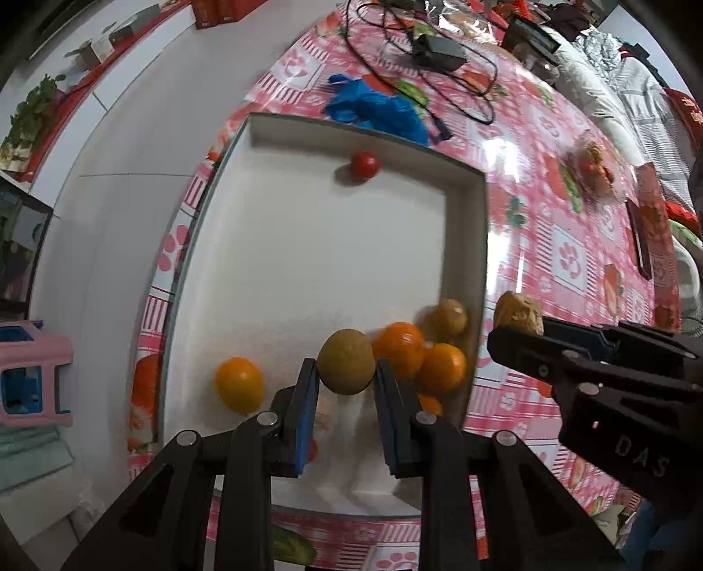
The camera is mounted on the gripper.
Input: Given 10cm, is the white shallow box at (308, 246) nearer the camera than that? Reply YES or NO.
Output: NO
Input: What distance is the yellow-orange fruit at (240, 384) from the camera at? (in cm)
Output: It's 15.3cm away.
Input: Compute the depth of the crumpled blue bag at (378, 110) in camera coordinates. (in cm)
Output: The crumpled blue bag at (378, 110) sits about 20.9cm away.
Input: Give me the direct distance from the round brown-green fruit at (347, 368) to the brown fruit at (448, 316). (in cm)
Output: It comes to 10.6cm.
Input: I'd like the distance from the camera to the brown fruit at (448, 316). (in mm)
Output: Maybe 184mm.
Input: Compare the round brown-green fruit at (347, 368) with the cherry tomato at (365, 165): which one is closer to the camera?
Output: The round brown-green fruit, by the look of it.
